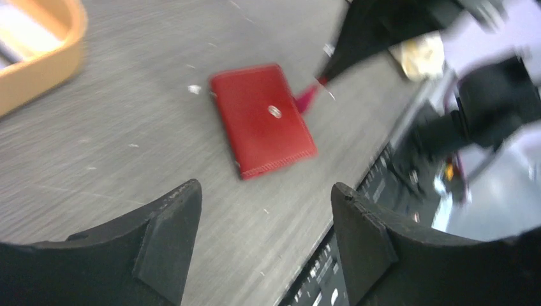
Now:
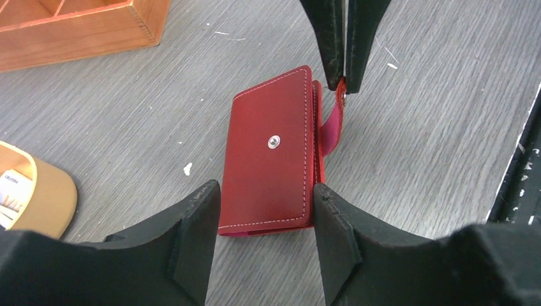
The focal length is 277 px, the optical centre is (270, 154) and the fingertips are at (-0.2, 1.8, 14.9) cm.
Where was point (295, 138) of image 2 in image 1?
[292, 116]
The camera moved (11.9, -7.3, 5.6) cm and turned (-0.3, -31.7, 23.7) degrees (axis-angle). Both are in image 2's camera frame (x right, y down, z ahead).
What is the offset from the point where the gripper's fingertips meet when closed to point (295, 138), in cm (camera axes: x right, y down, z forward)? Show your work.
In image 1: (292, 116)
Lens distortion: small
Corrected for the turn = (292, 116) rotated by (0.3, 31.7, -23.7) degrees = (444, 63)
Shift in x = 444 - 295 = 149 px
Pixels from centre = 444 - 270 = 174 px
Depth = (focal length · move right - pixels from centre · move ahead) / shift = (277 · 11.9 - 174 · 5.6) / 149 = (3296.3 - 974.4) / 149 = 2321.9 / 149 = 15.6 cm
Right of the camera = (x - centre x) · depth / focal length = (295 - 270) · 15.6 / 277 = 1.4 cm
Down from the camera = (y - centre y) · depth / focal length = (138 - 154) · 15.6 / 277 = -0.9 cm
Offset = (right, down, depth) - fingertips = (1.4, -0.9, 15.6) - (-0.2, 1.8, 14.9) = (1.6, -2.7, 0.7) cm
Between the fingers? no
